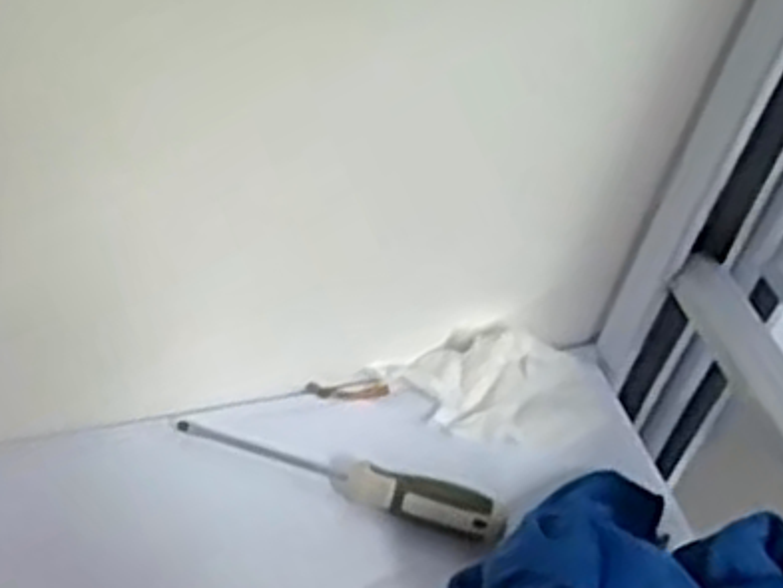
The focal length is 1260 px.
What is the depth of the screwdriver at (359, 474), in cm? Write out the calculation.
Opposite edges: (179, 420), (505, 524)
Actual span across the view ≈ 19.1 cm
Apparent span = sqrt((505 - 179)^2 + (524 - 420)^2) = 342 px
Distance = focal length * actual span / apparent span = 1260 * 19.1 / 342 = 70.4 cm
